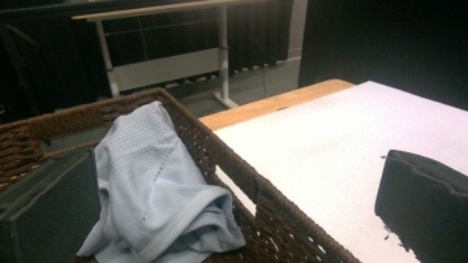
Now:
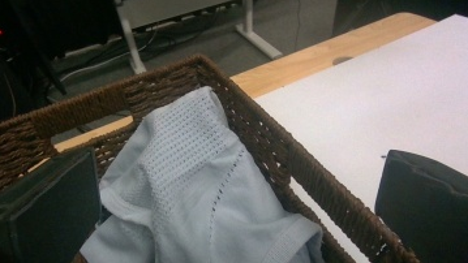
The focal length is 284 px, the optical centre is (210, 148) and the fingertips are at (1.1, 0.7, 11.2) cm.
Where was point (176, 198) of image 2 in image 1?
[127, 166]
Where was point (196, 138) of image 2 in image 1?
[145, 131]
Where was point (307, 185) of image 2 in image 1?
[224, 167]
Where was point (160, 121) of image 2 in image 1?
[123, 120]
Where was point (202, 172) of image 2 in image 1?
[148, 154]
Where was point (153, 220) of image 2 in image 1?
[109, 181]
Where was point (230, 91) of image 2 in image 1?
[178, 111]
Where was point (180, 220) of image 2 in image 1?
[128, 178]
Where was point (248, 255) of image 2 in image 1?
[173, 203]
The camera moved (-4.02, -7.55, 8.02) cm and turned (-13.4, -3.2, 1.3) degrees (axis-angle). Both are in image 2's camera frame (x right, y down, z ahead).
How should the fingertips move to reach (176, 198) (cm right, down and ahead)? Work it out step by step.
Match in image 1: (127, 166)
Lens distortion: small
Without the rotation = (127, 166) rotated by (13.4, 3.2, -1.3) degrees = (143, 101)
Shift in y = 101 - 198 = -97 px
Pixels from centre = 101 - 148 = -47 px
Depth = (focal length × move down - pixels from centre × move ahead) / shift = (284 × (-7.55) - (-47) × 8.02) / (-97) = (-2144.2 - (-376.94)) / (-97) = -1767.26 / (-97) = 18.2 cm
Right of the camera = (x - centre x) × depth / focal length = (176 - 210) × 18.2 / 284 = -2.2 cm
Down from the camera = (y - centre y) × depth / focal length = (198 - 148) × 18.2 / 284 = 3.2 cm
From the fingertips = (right, down, depth) - fingertips = (-2.2, 3.2, 18.2) - (1.1, 0.7, 11.2) = (-3.3, 2.5, 7.0) cm
Between the fingers? no
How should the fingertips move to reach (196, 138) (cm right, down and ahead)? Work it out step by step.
Match in image 1: (145, 131)
Lens distortion: small
Without the rotation = (145, 131) rotated by (13.4, 3.2, -1.3) degrees = (158, 64)
Shift in y = 64 - 138 = -74 px
Pixels from centre = 64 - 148 = -84 px
Depth = (focal length × move down - pixels from centre × move ahead) / shift = (284 × (-7.55) - (-84) × 8.02) / (-74) = (-2144.2 - (-673.68)) / (-74) = -1470.52 / (-74) = 19.9 cm
Right of the camera = (x - centre x) × depth / focal length = (196 - 210) × 19.9 / 284 = -1.0 cm
Down from the camera = (y - centre y) × depth / focal length = (138 - 148) × 19.9 / 284 = -0.7 cm
From the fingertips = (right, down, depth) - fingertips = (-1.0, -0.7, 19.9) - (1.1, 0.7, 11.2) = (-2.1, -1.4, 8.7) cm
Between the fingers? no
